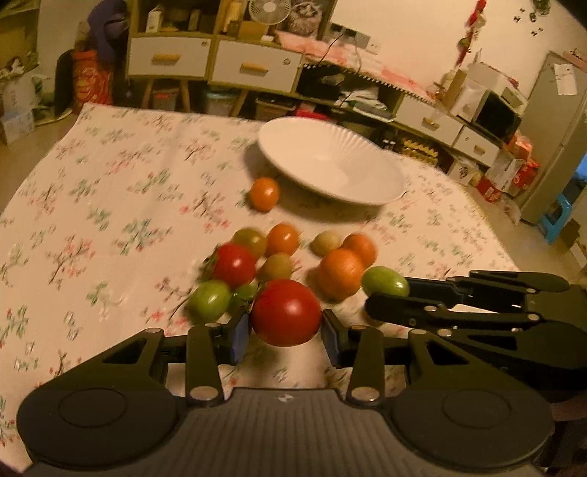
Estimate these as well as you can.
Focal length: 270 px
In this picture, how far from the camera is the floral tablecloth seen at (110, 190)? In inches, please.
It's roughly 9.9 in from the lens.
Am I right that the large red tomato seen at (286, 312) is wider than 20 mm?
yes
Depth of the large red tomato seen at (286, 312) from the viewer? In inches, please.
The large red tomato seen at (286, 312) sits about 5.2 in away.
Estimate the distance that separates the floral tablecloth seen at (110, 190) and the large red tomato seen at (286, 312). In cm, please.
~24.5 cm
